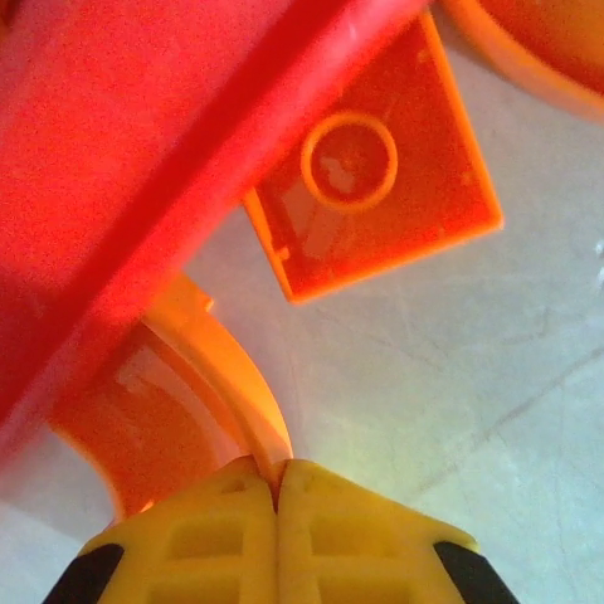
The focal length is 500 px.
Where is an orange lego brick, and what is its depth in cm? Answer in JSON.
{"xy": [384, 188], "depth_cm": 6.7}
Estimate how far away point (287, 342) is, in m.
0.091
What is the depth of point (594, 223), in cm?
7.3
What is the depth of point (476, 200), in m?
0.064
